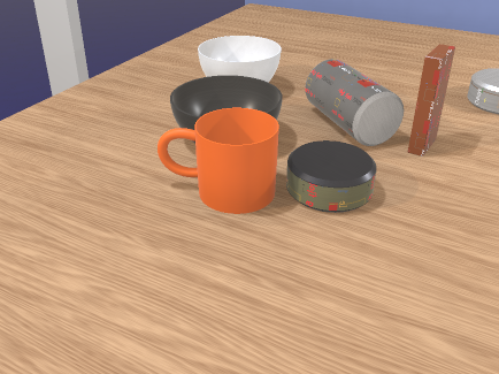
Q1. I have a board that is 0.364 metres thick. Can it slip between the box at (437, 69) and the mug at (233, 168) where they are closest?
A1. No.

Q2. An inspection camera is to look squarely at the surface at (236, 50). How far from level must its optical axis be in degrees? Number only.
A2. 15

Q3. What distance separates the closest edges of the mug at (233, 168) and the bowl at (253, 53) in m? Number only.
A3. 0.163

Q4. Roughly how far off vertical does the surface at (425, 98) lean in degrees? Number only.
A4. 0

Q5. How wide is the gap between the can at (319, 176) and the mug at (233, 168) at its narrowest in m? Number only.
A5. 0.011

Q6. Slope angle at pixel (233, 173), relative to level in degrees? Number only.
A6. 89

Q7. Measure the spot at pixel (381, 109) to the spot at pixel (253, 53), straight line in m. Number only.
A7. 0.255

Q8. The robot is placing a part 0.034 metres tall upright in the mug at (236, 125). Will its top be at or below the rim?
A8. Yes.

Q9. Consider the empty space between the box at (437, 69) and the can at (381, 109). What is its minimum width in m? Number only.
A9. 0.016

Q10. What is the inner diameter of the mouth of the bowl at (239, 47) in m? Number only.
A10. 0.111

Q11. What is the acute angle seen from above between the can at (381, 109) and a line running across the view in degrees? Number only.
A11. 68

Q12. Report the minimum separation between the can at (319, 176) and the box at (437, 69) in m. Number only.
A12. 0.081

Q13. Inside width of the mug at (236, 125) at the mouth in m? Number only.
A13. 0.076

